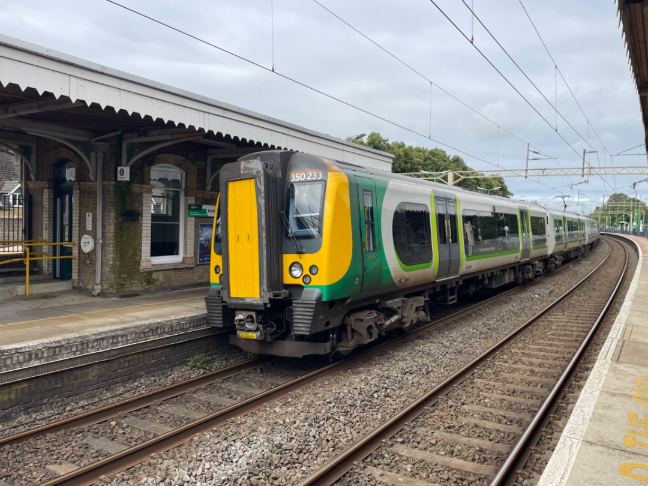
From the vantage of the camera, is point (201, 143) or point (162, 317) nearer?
point (162, 317)

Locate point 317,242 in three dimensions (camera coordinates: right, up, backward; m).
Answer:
(-0.10, 0.00, -6.91)

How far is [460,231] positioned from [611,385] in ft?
17.4

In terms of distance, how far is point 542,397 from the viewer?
6488mm

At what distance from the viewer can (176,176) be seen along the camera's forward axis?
40.2ft

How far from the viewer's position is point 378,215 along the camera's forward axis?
791 centimetres

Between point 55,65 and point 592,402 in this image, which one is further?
point 55,65

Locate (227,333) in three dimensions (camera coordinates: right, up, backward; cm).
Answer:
(-170, -159, -876)

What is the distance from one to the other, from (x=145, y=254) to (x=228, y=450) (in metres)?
7.30

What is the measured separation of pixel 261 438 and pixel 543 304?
36.6 ft

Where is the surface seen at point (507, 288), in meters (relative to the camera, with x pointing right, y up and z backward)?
(6.42, -1.58, -17.41)

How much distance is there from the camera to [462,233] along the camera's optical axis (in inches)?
442

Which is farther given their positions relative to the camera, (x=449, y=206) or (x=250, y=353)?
(x=449, y=206)

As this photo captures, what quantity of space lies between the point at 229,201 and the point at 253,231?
2.29 ft

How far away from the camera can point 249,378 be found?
7.42 m

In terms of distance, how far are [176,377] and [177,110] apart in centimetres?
448

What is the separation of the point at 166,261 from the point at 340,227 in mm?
6463

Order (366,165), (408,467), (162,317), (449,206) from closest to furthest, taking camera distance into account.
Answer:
(408,467) < (162,317) < (449,206) < (366,165)

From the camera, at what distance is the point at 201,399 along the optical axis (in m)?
6.58

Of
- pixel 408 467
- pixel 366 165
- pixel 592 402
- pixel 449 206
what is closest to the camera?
pixel 408 467

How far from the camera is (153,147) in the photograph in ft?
34.0

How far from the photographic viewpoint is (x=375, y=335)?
7867mm

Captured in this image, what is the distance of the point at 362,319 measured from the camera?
7.55m
